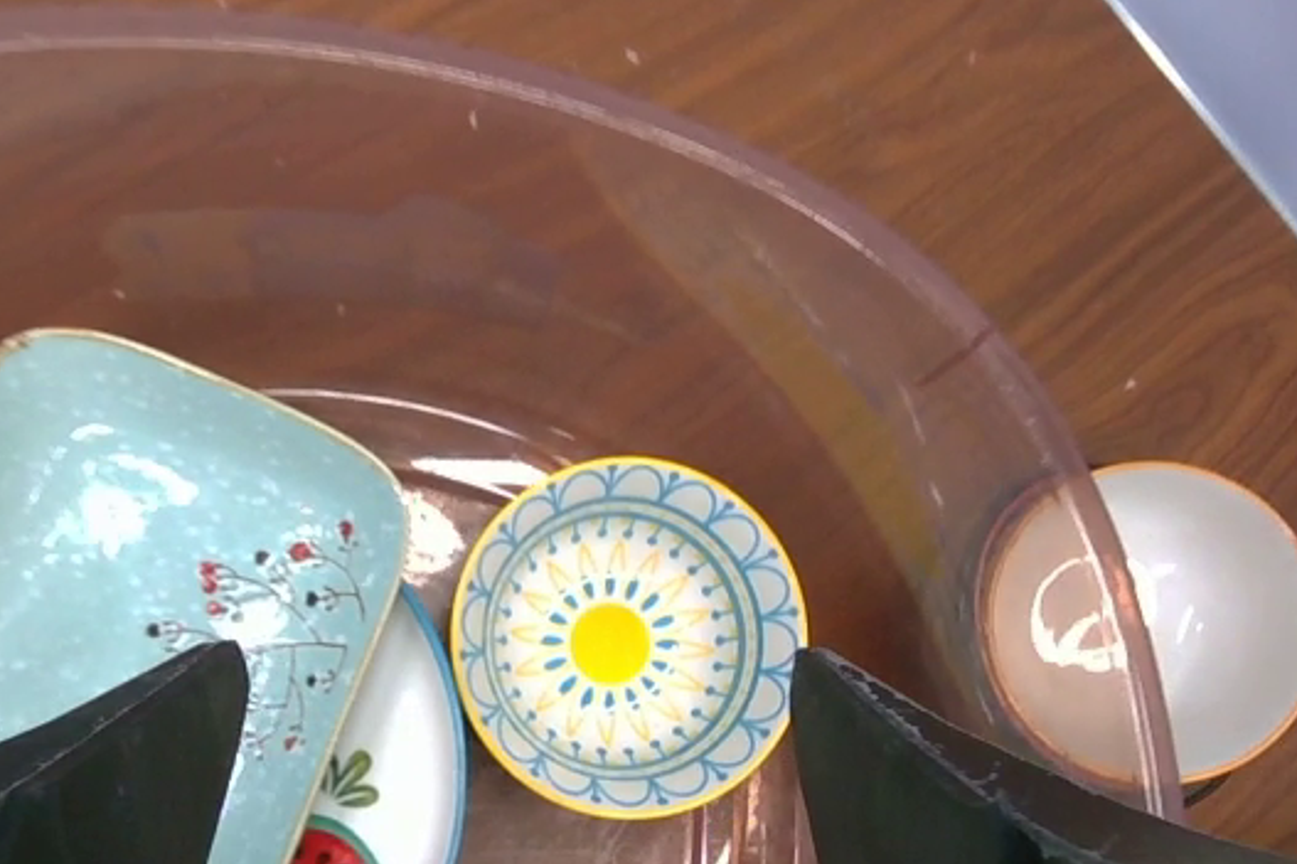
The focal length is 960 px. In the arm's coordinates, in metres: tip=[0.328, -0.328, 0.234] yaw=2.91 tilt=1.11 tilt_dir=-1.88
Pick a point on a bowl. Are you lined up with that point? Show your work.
Bowl: pixel (498, 269)
Where the gripper would land if lowered vertically: (448, 723)
Offset right in the image ~ 0.010 m
Offset up in the image ~ 0.146 m
Image right, in the arm's axes = (cos(yaw), sin(yaw)) = (cos(2.91), sin(2.91)) = (-0.973, 0.230)
Image up, in the arm's axes = (-sin(yaw), cos(yaw)) = (-0.230, -0.973)
Move = offset right * image right + offset up * image up = 0.010 * (-0.973, 0.230) + 0.146 * (-0.230, -0.973) = (-0.043, -0.140) m
Target = tip + move = (0.328, -0.328) + (-0.043, -0.140) = (0.285, -0.468) m
Distance to move = sqrt((-0.043)**2 + (-0.140)**2) = 0.146 m
Lined up (within 0.02 m)? 0.146 >= 0.02, so no
